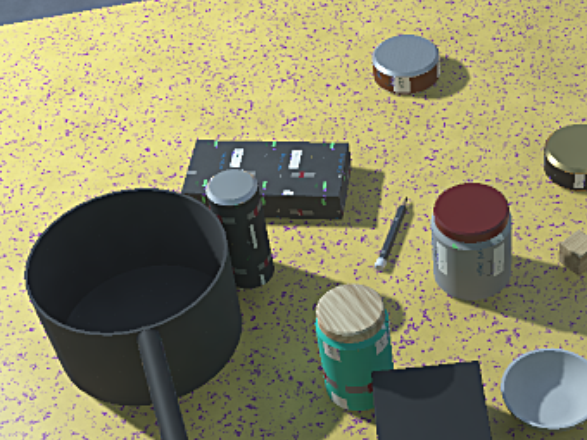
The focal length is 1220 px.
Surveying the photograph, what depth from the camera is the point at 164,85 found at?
5.275 feet

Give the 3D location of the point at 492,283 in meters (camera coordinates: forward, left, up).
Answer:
(1.266, -0.208, -0.066)

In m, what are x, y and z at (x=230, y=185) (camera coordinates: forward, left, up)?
(1.258, 0.063, 0.034)

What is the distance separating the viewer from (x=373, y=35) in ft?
5.364

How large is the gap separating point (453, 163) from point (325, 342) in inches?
15.26

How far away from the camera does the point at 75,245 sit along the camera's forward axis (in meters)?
1.312

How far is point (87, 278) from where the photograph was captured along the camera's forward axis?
4.413ft

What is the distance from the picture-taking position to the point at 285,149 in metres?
1.436

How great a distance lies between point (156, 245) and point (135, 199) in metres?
0.069

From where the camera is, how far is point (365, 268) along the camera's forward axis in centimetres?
133.8

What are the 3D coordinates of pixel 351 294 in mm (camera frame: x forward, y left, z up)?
(1151, -54, -70)

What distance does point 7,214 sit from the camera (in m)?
1.467

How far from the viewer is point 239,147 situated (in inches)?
56.99

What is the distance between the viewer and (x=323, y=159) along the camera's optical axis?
1.416m
